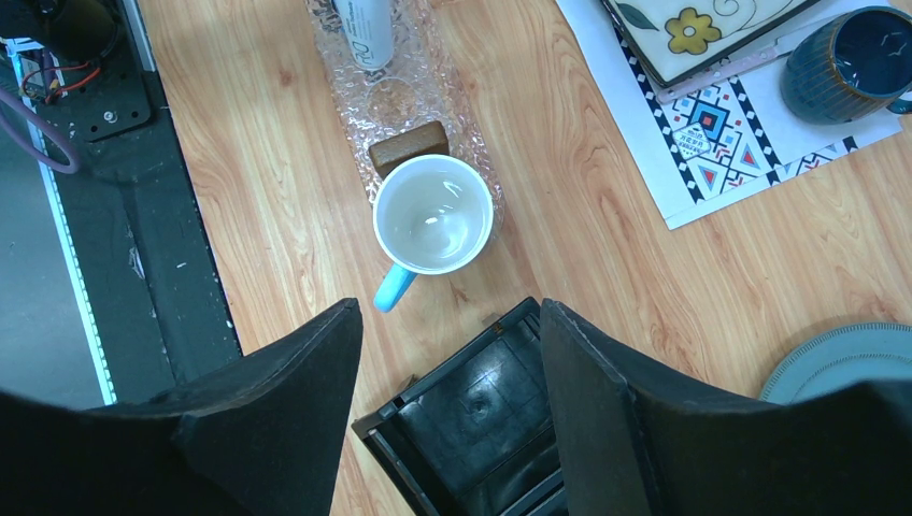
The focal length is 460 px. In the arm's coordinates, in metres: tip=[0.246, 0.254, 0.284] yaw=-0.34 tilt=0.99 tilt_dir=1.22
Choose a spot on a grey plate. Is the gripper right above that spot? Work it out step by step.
Grey plate: at (863, 352)
Going straight down, the gripper lands at: (443, 309)
Gap right in the image ≈ 0.358 m
Gap up in the image ≈ -0.039 m
Image right, in the arm's axes = (cos(yaw), sin(yaw)) = (cos(-0.34), sin(-0.34)) = (0.943, -0.333)
Image up, in the arm's axes = (-sin(yaw), cos(yaw)) = (0.333, 0.943)
Move = gap right * image right + gap up * image up = 0.358 * (0.943, -0.333) + (-0.039) * (0.333, 0.943) = (0.325, -0.156) m
New position = tip + move = (0.246, 0.254) + (0.325, -0.156) = (0.571, 0.098) m
Distance to move = sqrt(0.325^2 + (-0.156)^2) = 0.361 m
Lined up (within 0.02 m)? 0.361 >= 0.02, so no
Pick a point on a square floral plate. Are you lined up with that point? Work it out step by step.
Square floral plate: at (682, 32)
Going straight down, the gripper lands at: (443, 309)
Gap right in the image ≈ 0.218 m
Gap up in the image ≈ 0.249 m
Image right, in the arm's axes = (cos(yaw), sin(yaw)) = (cos(-0.34), sin(-0.34)) = (0.943, -0.333)
Image up, in the arm's axes = (-sin(yaw), cos(yaw)) = (0.333, 0.943)
Move = gap right * image right + gap up * image up = 0.218 * (0.943, -0.333) + 0.249 * (0.333, 0.943) = (0.288, 0.162) m
New position = tip + move = (0.246, 0.254) + (0.288, 0.162) = (0.534, 0.416) m
Distance to move = sqrt(0.288^2 + 0.162^2) = 0.330 m
Lined up (within 0.02 m)? 0.330 >= 0.02, so no
